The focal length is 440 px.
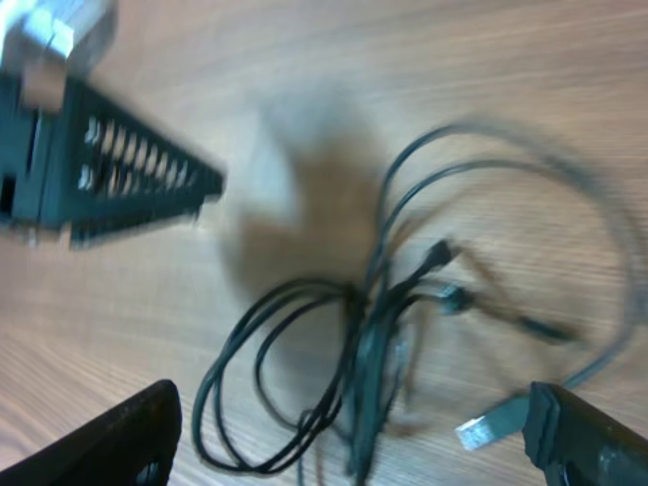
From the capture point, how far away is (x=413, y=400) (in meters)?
0.239

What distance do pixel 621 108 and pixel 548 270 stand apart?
0.088 metres

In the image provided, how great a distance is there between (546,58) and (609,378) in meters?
0.169

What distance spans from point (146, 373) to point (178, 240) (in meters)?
0.110

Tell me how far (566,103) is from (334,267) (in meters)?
0.163

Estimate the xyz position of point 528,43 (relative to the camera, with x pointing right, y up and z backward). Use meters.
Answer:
(0.115, 0.112, -0.236)

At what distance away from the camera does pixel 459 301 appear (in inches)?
9.19

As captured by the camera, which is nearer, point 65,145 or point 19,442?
point 65,145

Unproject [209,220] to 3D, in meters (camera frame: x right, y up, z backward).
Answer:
(-0.089, 0.018, -0.355)

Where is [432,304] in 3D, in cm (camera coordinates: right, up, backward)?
(6.1, -3.5, -24.2)

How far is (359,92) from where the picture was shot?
11.64 inches

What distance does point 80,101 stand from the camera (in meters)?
0.191

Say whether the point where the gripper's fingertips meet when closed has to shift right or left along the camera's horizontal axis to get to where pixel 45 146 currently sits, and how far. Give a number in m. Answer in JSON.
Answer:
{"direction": "left", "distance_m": 0.120}

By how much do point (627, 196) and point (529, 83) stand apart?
0.081 meters

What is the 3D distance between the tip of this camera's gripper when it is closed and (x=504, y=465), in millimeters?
158

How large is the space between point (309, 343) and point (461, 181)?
13.8 centimetres

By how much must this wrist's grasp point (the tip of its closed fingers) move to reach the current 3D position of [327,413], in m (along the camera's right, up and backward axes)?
(-0.005, -0.069, -0.172)

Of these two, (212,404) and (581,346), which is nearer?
(581,346)

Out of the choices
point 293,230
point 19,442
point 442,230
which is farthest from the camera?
point 19,442

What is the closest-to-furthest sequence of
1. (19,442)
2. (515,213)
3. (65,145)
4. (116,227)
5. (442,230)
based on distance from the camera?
(65,145)
(515,213)
(442,230)
(116,227)
(19,442)

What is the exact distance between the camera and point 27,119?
0.613ft

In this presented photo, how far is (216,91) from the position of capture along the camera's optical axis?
1.243 feet

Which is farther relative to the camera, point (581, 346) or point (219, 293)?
point (219, 293)

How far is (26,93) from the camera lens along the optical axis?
19.0 centimetres

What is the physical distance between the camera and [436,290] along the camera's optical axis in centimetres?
24.2

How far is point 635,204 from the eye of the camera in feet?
0.639

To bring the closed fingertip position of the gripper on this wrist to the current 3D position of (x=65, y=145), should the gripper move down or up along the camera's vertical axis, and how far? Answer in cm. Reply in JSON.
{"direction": "up", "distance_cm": 7.5}
